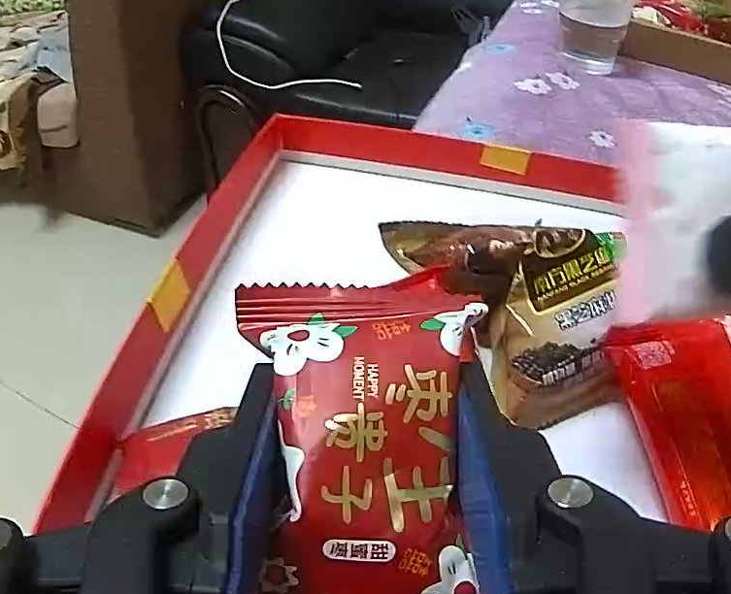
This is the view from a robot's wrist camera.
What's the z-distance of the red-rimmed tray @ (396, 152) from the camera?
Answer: 0.312 meters
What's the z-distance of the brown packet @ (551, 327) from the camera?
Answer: 0.201 meters
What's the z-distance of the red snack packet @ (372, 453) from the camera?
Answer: 0.100 meters
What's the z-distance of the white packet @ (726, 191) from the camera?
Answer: 0.122 meters
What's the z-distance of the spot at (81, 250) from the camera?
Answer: 1.444 meters
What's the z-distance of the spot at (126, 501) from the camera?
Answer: 0.077 meters
